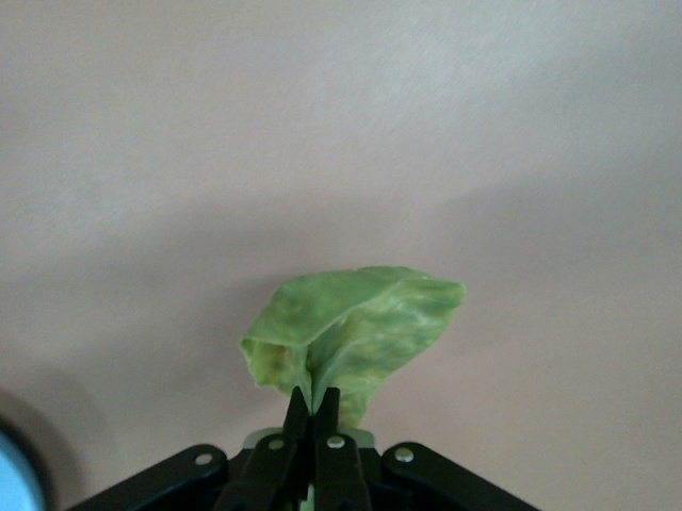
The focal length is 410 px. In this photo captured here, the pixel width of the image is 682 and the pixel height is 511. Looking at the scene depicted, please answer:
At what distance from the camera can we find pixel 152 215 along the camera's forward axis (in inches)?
10.45

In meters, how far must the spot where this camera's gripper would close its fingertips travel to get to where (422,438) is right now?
0.181

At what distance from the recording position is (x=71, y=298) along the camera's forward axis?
0.915 feet

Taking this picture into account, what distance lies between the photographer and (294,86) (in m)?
0.247

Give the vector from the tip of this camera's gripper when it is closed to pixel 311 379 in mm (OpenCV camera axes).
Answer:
(-1, -15, -14)

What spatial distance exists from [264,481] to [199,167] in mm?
209

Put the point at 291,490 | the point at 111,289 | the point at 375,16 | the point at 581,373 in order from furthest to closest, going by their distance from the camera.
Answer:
1. the point at 581,373
2. the point at 111,289
3. the point at 375,16
4. the point at 291,490

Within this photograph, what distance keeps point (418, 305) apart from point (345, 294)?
2.8 cm

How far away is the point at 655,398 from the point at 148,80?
414 mm

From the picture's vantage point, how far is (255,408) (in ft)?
0.994

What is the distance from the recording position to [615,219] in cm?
27.0

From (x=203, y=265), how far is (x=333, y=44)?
0.528 feet

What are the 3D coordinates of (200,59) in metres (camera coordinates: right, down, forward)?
(-0.084, -0.117, 0.242)

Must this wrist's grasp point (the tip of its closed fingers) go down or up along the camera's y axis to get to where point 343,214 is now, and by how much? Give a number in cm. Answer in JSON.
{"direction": "up", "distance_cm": 8.7}

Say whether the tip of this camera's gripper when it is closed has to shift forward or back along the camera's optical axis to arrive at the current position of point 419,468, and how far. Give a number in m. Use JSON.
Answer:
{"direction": "back", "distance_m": 0.061}

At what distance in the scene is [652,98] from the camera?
0.823 feet

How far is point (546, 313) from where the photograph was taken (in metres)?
0.287

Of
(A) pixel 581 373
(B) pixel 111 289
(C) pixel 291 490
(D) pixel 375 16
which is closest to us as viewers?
(C) pixel 291 490

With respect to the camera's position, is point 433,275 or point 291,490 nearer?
point 291,490

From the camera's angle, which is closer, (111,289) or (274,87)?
(274,87)

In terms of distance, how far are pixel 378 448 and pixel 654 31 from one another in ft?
1.078

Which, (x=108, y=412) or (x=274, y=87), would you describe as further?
(x=108, y=412)

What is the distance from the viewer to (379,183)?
0.860 feet

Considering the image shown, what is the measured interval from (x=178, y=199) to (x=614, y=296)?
0.301m

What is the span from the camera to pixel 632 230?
10.72 inches

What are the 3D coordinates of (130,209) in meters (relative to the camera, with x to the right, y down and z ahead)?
(-0.137, -0.031, 0.264)

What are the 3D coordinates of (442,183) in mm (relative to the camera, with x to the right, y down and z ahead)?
(63, -47, 263)
